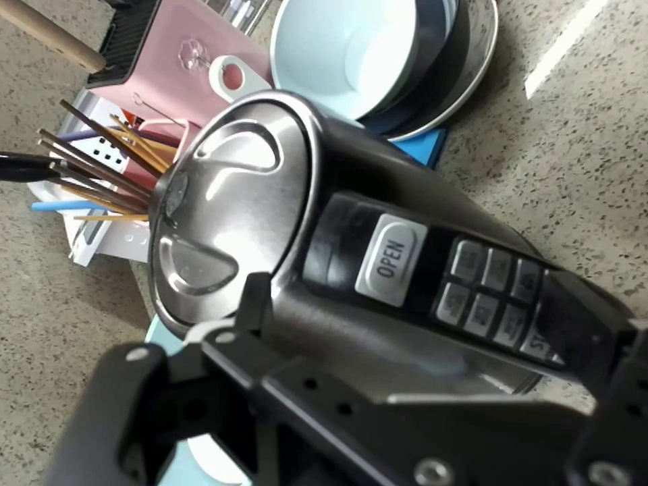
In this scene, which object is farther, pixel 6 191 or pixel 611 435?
pixel 6 191

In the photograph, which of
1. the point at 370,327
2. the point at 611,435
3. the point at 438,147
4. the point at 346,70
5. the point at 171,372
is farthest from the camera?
the point at 346,70

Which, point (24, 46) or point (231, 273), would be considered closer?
point (231, 273)

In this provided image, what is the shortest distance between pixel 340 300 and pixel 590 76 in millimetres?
328

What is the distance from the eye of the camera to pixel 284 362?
0.330 ft

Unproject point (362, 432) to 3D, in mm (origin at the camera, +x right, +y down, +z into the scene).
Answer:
(6, 30, 79)

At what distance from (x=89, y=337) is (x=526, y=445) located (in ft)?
1.892

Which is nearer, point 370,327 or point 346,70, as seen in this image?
point 370,327

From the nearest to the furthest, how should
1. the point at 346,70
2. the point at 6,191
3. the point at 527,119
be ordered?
the point at 527,119
the point at 346,70
the point at 6,191

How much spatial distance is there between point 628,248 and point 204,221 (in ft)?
0.914

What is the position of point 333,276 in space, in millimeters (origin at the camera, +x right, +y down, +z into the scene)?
(3, 11, 168)

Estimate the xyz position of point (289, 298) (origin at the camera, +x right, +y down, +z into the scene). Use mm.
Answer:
(-12, 19, 172)

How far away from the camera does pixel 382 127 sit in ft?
1.423

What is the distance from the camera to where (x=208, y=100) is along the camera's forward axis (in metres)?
0.423

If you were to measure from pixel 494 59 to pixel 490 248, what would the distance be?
33.8 cm

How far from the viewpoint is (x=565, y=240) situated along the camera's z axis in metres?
0.358

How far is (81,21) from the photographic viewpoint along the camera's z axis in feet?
2.381

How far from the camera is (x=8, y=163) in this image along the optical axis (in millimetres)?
409

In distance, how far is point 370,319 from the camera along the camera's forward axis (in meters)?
0.173

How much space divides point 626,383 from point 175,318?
0.171 m

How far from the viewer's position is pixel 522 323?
0.166 m

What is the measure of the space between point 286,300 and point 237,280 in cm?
2.7

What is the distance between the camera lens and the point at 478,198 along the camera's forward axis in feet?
1.356
